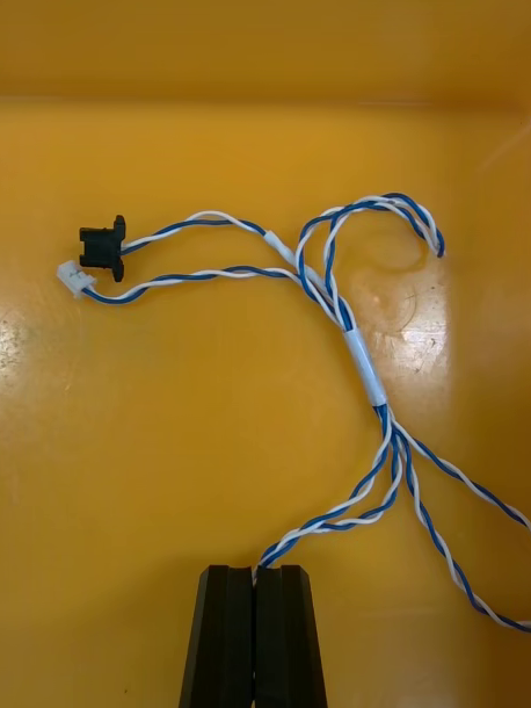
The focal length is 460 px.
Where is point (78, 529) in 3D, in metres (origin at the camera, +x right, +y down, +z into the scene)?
(-0.046, 0.043, 0.111)

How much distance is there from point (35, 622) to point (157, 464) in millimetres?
47

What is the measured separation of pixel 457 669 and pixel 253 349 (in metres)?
0.10

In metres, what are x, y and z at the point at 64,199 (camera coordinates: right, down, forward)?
(-0.052, -0.040, 0.118)

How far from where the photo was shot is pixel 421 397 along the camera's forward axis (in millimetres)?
122

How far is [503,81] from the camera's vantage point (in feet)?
0.41

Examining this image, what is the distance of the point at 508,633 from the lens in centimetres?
11.8

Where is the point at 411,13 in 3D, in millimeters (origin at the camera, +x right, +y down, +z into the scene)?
(33, -78, 105)

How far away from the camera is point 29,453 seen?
4.40 inches

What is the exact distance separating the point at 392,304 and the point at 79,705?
127 millimetres

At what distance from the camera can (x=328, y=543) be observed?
0.12m

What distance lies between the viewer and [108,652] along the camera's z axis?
0.11 metres

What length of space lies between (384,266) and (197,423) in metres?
0.07

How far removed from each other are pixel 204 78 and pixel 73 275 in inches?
2.43

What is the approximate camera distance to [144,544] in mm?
112

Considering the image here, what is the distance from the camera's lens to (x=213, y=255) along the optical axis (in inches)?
4.73

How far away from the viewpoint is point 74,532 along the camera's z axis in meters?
0.11

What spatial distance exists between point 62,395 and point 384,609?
0.10 m
